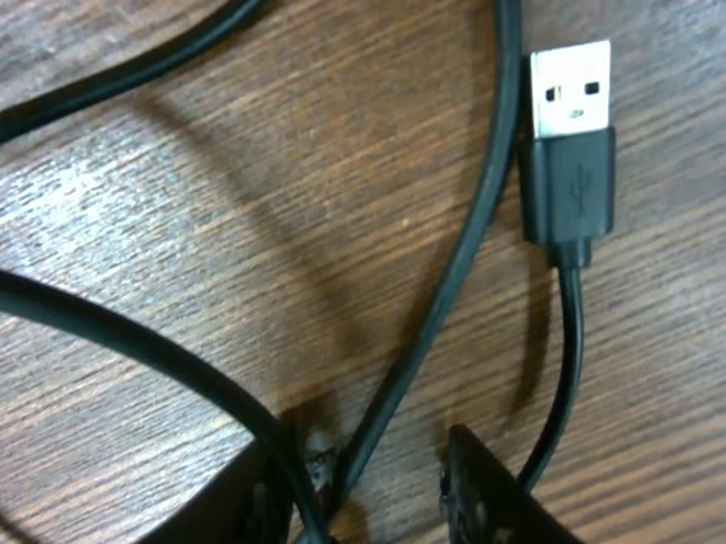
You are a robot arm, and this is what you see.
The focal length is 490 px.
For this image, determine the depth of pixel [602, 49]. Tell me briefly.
Estimated at 0.072 m.
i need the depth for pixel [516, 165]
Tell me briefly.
About 0.080 m from the camera.
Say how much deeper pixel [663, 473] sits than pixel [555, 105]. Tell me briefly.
Something like 0.029 m.
